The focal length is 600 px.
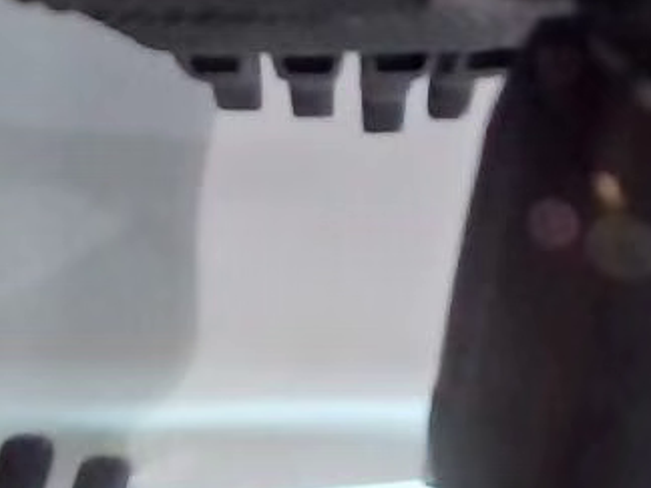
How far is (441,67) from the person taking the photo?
0.313ft

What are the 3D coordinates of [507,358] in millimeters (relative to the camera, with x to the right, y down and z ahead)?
(18, 11, 59)

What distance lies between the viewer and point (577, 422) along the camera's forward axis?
0.055 meters

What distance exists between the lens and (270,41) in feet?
0.244

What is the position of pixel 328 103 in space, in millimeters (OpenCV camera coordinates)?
(1, -28, 115)

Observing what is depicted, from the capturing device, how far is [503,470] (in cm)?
6.3

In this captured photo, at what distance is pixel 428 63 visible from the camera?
0.306 ft

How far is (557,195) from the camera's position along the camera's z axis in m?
0.051

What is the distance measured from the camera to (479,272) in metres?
0.060

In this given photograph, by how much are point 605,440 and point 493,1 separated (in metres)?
0.042

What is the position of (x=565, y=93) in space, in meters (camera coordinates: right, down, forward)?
(0.021, -0.013, 0.051)

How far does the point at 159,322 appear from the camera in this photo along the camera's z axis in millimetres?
669

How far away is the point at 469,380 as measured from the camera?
0.064 meters
